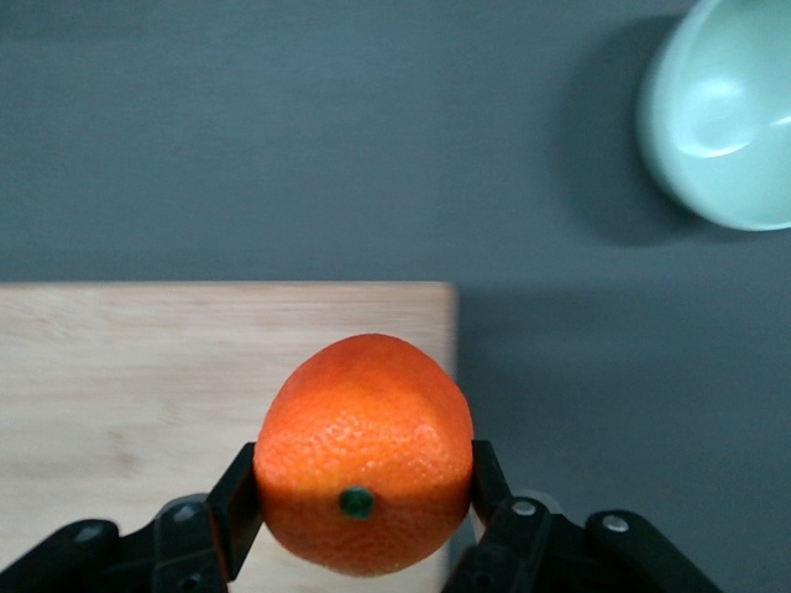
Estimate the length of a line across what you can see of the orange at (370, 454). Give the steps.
Real span ≈ 6.1 cm
Edges: (255, 451), (471, 457)
Apparent span = √((471 - 255)² + (457 - 451)²) = 216 px
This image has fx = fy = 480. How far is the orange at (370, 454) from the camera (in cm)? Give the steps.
Depth = focal length · real span / apparent span = 480 · 6.1 / 216 = 13.6 cm
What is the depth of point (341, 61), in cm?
27.3
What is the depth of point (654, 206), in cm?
30.5
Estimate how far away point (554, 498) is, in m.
0.349
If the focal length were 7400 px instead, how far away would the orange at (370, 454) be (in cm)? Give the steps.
Depth = focal length · real span / apparent span = 7400 · 6.1 / 216 = 209.0 cm
